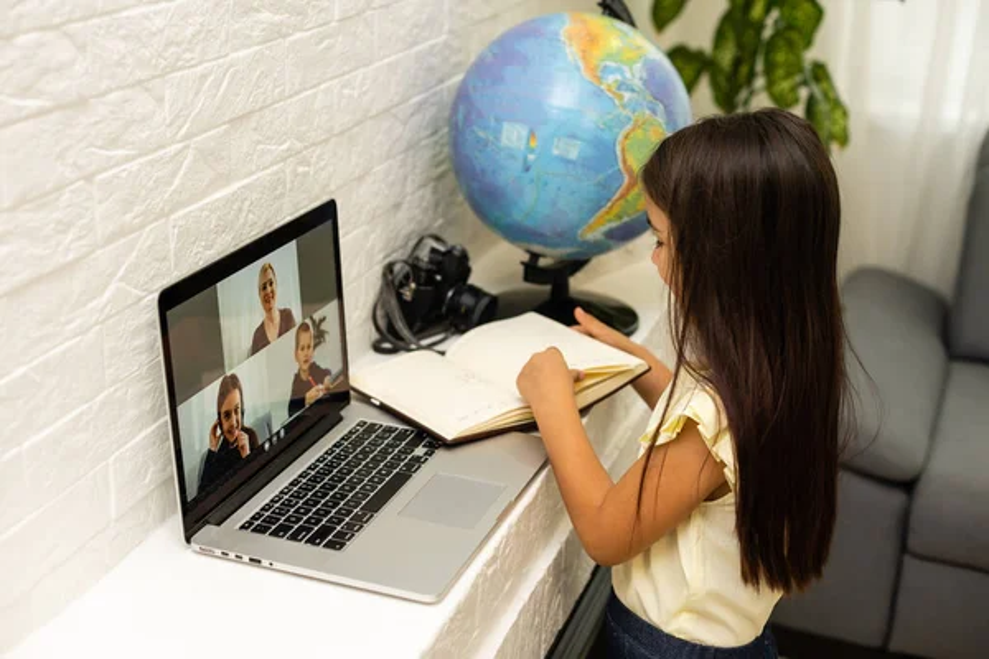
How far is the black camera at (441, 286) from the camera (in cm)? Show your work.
Endpoints: (374, 302), (498, 301)
Actual size ≈ 17.4 cm
Size in the image = √((498 − 374)² + (302 − 301)²) = 124 px
Focal length ≈ 1140 px
Depth = focal length × actual size / size in the image = 1140 × 17.4 / 124 = 160.0 cm
